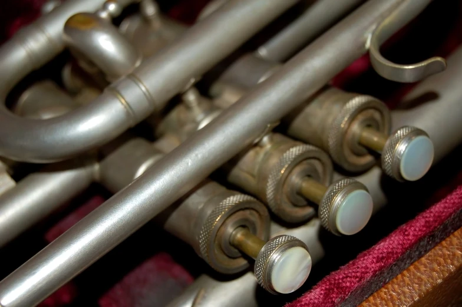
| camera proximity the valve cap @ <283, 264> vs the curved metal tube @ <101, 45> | The valve cap. |
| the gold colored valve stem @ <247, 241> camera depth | 249 millimetres. |
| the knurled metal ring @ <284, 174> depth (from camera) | 258 millimetres. |
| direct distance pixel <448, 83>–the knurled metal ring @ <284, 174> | 70 millimetres. |
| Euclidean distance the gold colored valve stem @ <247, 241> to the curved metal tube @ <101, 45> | 77 millimetres. |
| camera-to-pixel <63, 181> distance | 282 millimetres. |
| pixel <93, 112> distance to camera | 262 millimetres. |
